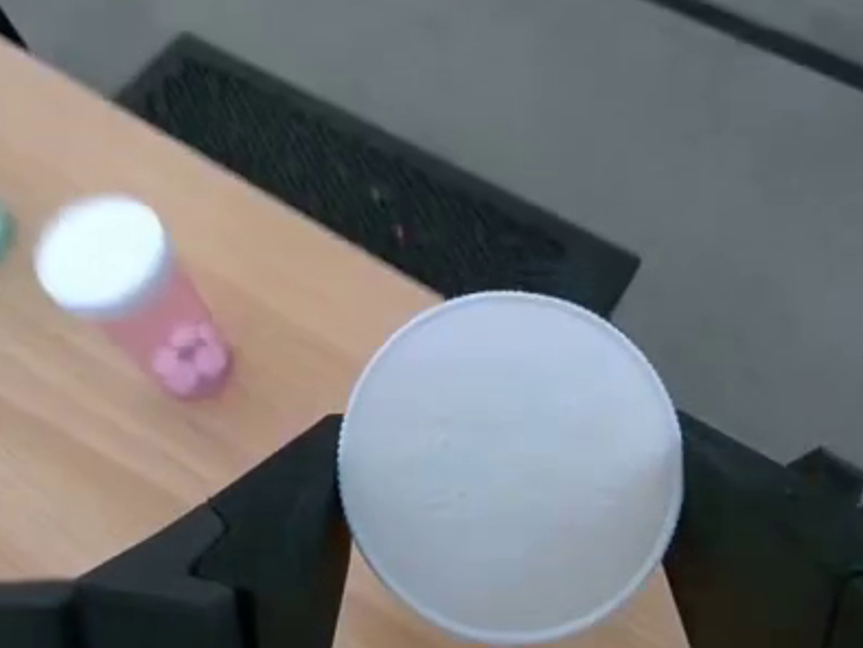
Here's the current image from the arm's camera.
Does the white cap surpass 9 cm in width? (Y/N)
N.
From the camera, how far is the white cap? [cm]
8.9 cm.
